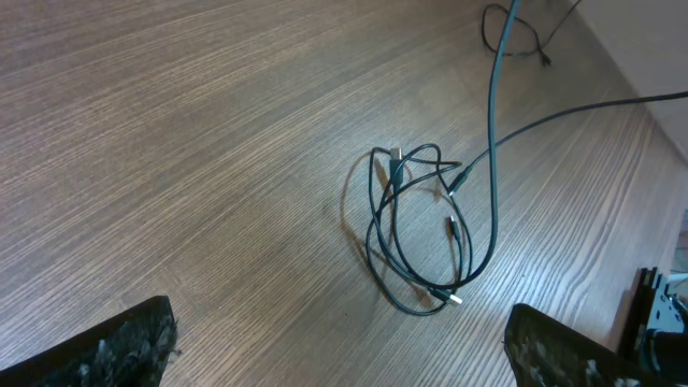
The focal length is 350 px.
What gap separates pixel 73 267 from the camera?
0.243 metres

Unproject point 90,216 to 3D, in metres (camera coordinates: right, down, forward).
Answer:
(-0.188, 0.017, 0.256)

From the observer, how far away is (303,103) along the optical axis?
1.208 ft

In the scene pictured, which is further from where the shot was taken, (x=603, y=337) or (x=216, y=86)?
(x=603, y=337)

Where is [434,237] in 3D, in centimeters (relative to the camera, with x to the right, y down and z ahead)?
(10.1, 4.8, 39.1)

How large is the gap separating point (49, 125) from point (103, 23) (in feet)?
0.349

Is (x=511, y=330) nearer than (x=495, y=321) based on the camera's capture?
Yes

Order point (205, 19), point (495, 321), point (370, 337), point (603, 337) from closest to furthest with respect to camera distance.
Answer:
point (370, 337), point (205, 19), point (495, 321), point (603, 337)

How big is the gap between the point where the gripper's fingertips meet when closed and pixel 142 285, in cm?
22.3

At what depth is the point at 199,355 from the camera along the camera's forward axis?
26.0 centimetres

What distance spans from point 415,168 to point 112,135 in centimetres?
30.0

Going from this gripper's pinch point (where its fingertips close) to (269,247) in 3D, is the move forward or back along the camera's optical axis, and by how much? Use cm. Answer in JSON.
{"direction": "forward", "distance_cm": 21.2}

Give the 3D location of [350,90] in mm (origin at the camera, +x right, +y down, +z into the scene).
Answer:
(7, -119, 402)

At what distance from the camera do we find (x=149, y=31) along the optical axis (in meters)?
0.318

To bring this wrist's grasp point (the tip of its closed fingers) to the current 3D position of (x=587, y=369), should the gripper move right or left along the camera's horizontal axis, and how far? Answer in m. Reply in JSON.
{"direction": "right", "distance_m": 0.047}

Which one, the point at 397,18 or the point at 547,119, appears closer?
the point at 397,18

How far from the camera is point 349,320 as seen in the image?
32.0 centimetres

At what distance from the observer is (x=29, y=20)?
27.7 cm

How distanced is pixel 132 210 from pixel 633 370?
30.1cm

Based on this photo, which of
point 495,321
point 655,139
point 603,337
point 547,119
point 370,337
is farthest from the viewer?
point 655,139

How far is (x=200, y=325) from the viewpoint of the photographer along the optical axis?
266 mm

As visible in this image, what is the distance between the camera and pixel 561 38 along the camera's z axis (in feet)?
2.227

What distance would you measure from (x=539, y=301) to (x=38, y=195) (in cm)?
51.7

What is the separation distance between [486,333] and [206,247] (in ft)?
1.008

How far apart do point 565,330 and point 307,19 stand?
415 mm

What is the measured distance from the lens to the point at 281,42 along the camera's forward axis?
1.243 feet

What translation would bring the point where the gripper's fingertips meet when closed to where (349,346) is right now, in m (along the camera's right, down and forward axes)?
(0.006, 0.103, 0.217)
